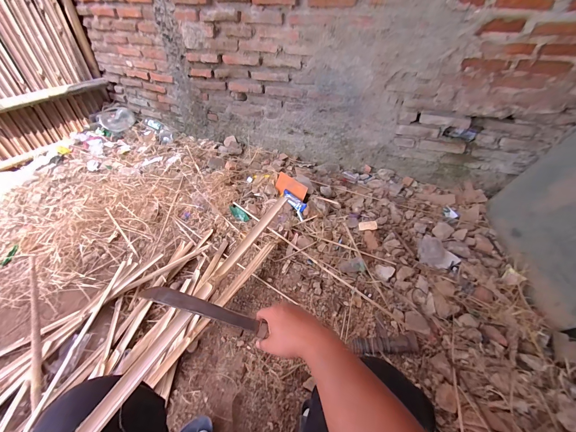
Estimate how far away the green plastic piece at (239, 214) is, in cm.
123.7
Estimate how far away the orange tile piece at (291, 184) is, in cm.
132.2
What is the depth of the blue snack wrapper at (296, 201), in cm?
128.0
